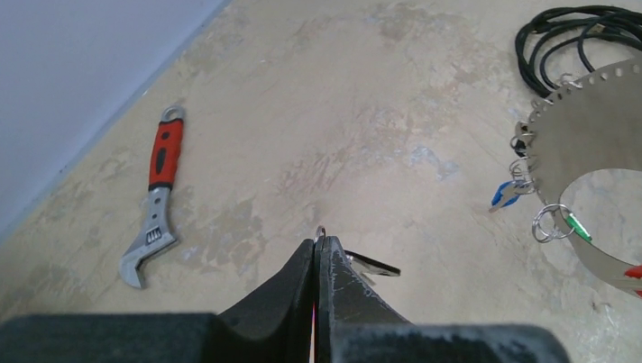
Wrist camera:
- how far away is the surface at (641, 158) from the camera in this shot
- about 16.3 cm
- depth of the surface at (598, 58)
- about 45.7 cm
- How far does the camera sit from the surface at (547, 48)?
- about 47.9 cm
